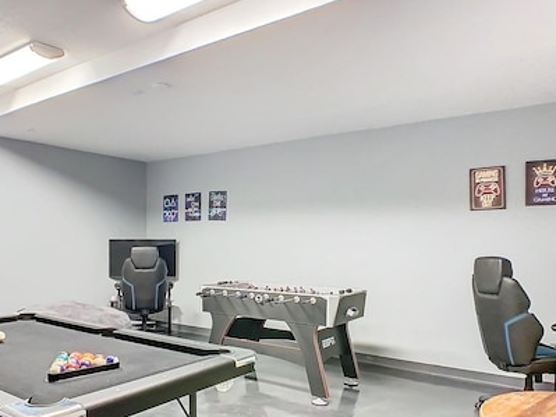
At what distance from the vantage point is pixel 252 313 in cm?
421

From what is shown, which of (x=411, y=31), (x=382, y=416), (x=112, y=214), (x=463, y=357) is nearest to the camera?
(x=411, y=31)

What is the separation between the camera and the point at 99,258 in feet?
20.8

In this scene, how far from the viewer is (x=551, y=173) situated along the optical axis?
172 inches

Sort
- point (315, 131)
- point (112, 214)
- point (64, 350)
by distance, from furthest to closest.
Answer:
point (112, 214)
point (315, 131)
point (64, 350)

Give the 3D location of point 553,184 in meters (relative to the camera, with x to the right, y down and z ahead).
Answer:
(2.35, -0.18, 4.36)

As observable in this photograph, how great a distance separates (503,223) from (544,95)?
1.12 meters

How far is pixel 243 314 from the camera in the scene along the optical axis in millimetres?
4256

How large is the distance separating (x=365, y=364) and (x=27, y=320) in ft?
11.3

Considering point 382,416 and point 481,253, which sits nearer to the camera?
point 382,416

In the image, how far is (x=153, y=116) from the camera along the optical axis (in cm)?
466

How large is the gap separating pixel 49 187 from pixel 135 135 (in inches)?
55.4

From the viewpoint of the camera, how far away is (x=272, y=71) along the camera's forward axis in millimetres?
3543

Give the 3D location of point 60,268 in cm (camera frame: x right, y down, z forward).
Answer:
(-282, 77, 579)

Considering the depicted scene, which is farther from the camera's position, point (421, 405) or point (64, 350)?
point (421, 405)

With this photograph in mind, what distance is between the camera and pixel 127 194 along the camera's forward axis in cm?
687

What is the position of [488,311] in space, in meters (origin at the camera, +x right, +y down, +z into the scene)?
(1.52, 0.77, 3.56)

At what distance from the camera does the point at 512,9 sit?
274cm

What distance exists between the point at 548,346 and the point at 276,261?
9.59 feet

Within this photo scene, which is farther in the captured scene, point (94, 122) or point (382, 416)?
point (94, 122)

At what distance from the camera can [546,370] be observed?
3465mm

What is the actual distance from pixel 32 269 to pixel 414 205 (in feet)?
14.7

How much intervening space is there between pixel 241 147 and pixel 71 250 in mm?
2627
